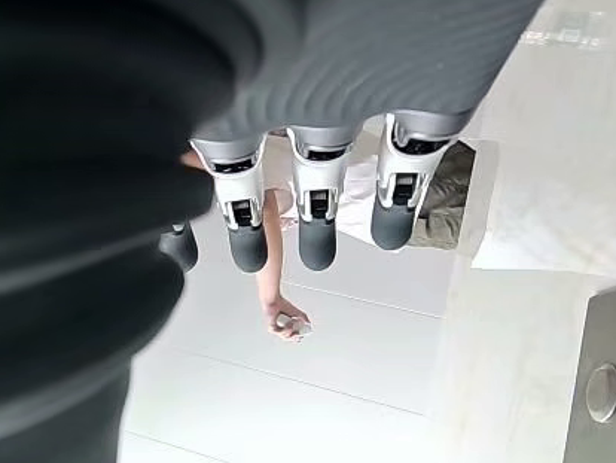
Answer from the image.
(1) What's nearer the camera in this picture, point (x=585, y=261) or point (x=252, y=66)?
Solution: point (x=252, y=66)
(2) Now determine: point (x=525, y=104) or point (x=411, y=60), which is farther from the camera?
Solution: point (x=525, y=104)
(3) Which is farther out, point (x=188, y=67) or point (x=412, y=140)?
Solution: point (x=412, y=140)
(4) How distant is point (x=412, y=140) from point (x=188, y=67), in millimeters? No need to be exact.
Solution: ~88 mm
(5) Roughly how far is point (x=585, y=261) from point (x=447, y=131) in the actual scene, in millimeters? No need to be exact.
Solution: ~309 mm
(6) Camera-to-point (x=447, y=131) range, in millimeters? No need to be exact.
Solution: ~123 mm
